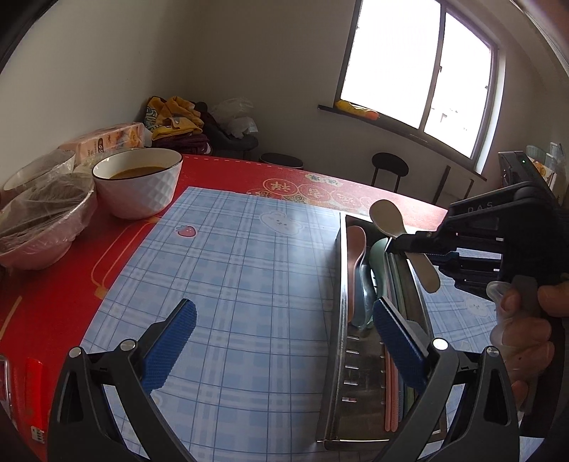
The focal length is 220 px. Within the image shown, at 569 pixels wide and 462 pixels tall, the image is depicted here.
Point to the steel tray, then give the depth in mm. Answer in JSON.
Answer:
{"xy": [340, 320], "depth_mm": 152}

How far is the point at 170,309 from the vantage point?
173 mm

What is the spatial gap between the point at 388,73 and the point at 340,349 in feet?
5.197

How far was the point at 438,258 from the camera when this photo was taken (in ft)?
0.510

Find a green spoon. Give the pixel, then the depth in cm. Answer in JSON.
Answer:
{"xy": [379, 256], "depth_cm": 25.8}

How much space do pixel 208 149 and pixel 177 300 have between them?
70.7 cm

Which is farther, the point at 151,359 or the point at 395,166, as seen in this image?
the point at 395,166

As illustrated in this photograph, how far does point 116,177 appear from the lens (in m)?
0.279

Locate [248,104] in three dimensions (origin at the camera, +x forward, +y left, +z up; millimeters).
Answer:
(900, 165, 629)

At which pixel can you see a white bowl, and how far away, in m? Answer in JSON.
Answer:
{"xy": [139, 187], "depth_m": 0.225}

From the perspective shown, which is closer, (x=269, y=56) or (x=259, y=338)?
(x=259, y=338)

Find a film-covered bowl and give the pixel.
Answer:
(43, 220)

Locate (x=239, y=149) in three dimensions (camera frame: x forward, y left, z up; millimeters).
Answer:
(938, 201, 402)

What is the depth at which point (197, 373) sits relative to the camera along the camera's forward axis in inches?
5.19

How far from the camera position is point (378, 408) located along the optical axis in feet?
0.407

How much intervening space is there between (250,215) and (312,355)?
0.222 meters

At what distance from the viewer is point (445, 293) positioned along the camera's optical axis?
25.6 cm

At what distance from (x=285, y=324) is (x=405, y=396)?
0.433ft

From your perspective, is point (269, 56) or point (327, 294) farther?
point (269, 56)

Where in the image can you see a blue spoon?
(366,284)

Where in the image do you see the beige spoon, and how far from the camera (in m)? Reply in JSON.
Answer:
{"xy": [386, 215], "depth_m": 0.252}

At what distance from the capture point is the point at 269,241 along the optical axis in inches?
11.27

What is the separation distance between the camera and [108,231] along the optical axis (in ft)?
0.761
